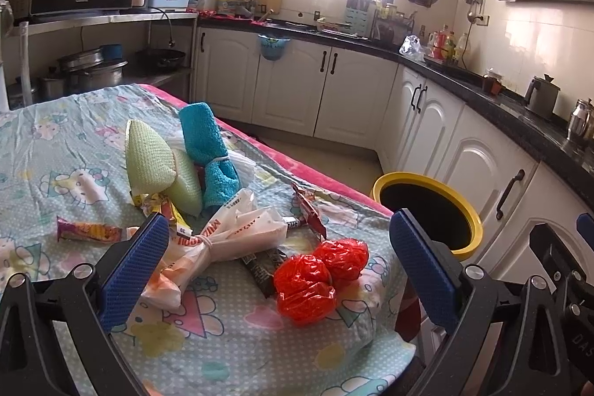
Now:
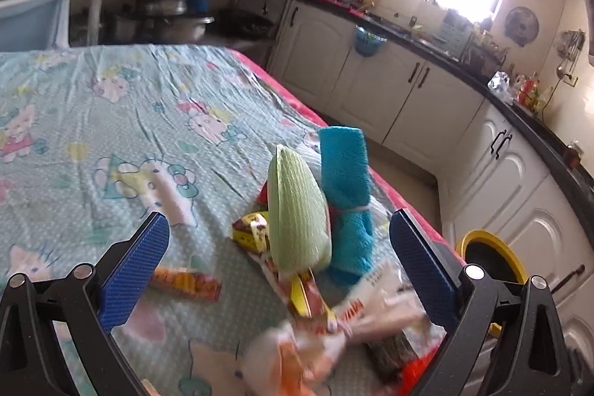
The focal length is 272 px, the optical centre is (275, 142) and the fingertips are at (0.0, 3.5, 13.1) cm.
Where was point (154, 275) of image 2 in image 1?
[76, 228]
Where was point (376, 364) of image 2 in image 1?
[255, 278]
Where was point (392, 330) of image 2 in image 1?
[257, 243]
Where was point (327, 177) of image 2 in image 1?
[188, 143]
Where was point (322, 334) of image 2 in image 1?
[184, 245]
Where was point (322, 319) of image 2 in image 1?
[174, 229]
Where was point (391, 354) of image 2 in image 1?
[267, 267]
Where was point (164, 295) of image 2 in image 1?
[86, 244]
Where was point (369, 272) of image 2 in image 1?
[227, 201]
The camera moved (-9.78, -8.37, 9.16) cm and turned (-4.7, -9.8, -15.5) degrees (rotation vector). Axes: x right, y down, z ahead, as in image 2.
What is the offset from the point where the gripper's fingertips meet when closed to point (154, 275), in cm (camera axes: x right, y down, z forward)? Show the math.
In image 1: (76, 228)
Lens distortion: too large to triangulate
Estimated depth ≈ 17.4 cm
Right of the camera ≈ -9.2 cm
Down from the camera ≈ 10.2 cm
From the fingertips = (right, down, depth) − fingertips = (-9.2, 10.2, 17.4) − (0.0, 3.5, 13.1) = (-9.2, 6.7, 4.3) cm
Is that point where the fingertips would close? no
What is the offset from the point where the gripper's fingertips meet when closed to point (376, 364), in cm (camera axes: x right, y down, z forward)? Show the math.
In image 1: (255, 278)
Lens distortion: too large to triangulate
Estimated depth ≈ 16.3 cm
Right of the camera ≈ 8.7 cm
Down from the camera ≈ 19.2 cm
From the fingertips = (right, down, depth) − fingertips = (8.7, 19.2, 16.3) − (0.0, 3.5, 13.1) = (8.7, 15.7, 3.2) cm
Is that point where the fingertips would close? no
